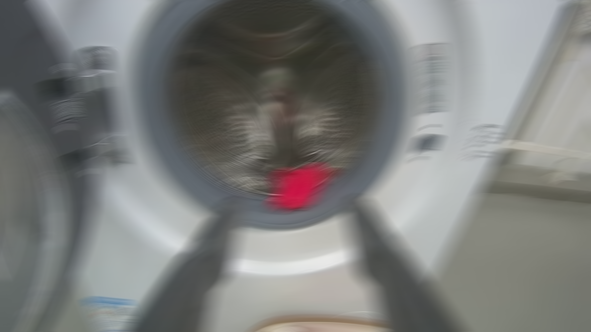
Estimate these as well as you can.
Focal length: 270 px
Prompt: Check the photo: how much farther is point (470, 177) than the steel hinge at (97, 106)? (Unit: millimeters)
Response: by 70 millimetres

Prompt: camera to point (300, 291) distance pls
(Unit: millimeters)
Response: I'd estimate 433 millimetres.

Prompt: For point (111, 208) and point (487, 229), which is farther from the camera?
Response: Point (487, 229) is deeper.

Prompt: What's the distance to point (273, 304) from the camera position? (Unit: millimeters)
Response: The depth is 446 millimetres.

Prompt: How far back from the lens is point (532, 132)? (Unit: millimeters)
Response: About 1315 millimetres.

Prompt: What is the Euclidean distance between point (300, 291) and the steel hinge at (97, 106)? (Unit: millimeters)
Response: ~377 millimetres

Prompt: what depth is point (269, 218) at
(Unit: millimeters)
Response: Close to 390 millimetres.

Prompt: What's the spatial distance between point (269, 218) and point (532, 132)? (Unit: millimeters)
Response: That's roughly 1552 millimetres.

